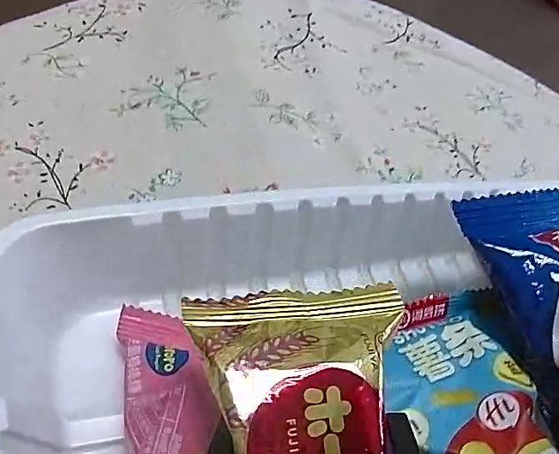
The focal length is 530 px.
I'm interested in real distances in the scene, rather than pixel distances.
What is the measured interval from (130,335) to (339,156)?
0.435 ft

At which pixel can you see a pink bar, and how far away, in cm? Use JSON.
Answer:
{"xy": [158, 415], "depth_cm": 12.8}

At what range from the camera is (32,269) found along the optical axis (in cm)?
14.8

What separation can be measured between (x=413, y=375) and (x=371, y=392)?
0.151 ft

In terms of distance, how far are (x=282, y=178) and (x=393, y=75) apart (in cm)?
12.0

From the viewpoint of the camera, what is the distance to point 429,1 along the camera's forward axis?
1506 mm

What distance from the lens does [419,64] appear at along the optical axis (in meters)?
0.313

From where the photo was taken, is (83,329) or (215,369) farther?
(83,329)

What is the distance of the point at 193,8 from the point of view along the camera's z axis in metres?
0.283

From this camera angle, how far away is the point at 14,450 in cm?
11.3

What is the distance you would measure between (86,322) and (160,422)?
54mm

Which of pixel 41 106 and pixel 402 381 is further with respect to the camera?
pixel 41 106

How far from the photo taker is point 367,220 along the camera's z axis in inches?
7.58

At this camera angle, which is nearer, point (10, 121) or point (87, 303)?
point (87, 303)

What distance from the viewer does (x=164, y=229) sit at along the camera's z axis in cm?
16.5

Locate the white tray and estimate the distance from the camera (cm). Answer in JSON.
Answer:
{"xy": [21, 278], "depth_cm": 14.4}

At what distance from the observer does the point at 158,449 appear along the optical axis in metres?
0.120

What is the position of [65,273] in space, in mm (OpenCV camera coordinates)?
(-67, 13, 156)

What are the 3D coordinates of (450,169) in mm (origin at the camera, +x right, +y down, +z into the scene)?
(87, -31, 262)
